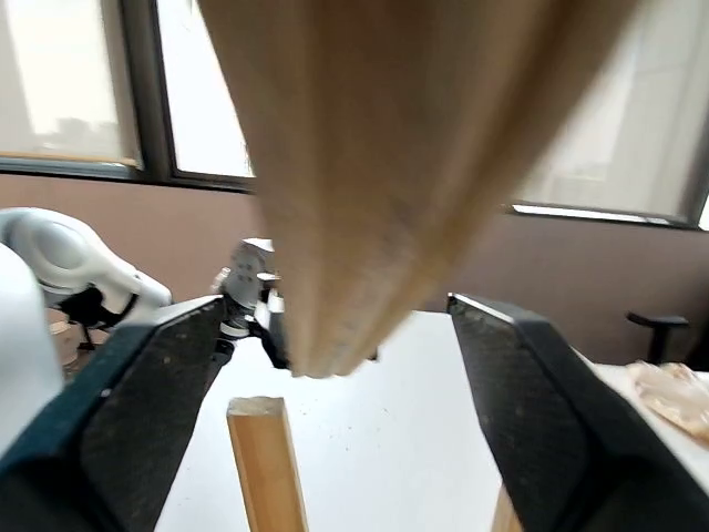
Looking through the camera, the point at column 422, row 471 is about 17.1 inches away.
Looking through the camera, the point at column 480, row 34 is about 2.5 inches away.
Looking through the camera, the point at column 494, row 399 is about 3.0 inches away.
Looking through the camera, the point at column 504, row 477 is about 2.8 inches away.
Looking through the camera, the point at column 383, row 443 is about 18.6 inches away.
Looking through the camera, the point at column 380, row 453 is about 18.0 inches away.
